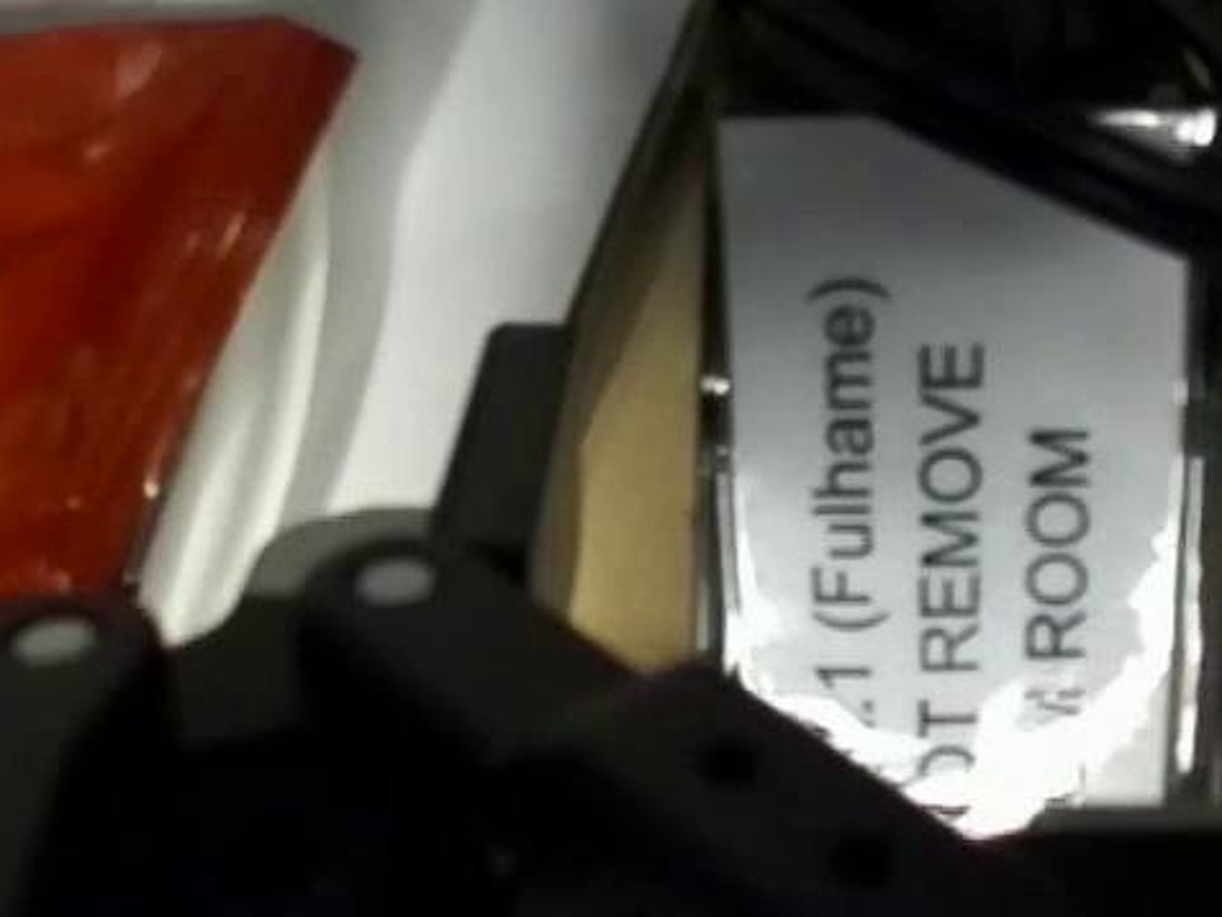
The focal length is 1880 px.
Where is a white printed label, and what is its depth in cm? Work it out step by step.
Location: (961, 407)
Opposite edges: (717, 473), (1184, 473)
Span in the image = 1184 - 717 = 467 px
Actual span ≈ 4.1 cm
Depth = focal length × actual span / span in the image = 1880 × 4.1 / 467 = 16.5 cm
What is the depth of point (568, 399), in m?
0.145
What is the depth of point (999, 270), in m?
0.162
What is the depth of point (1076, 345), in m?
0.164
